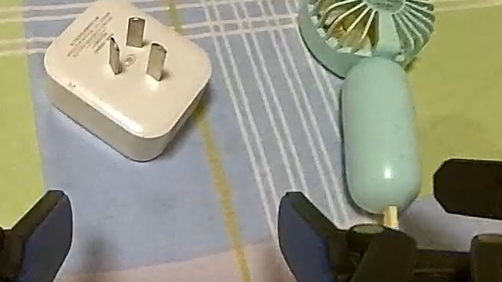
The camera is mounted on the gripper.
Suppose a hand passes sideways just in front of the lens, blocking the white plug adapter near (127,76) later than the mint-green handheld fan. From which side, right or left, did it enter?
right
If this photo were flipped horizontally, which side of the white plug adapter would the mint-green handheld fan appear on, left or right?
left
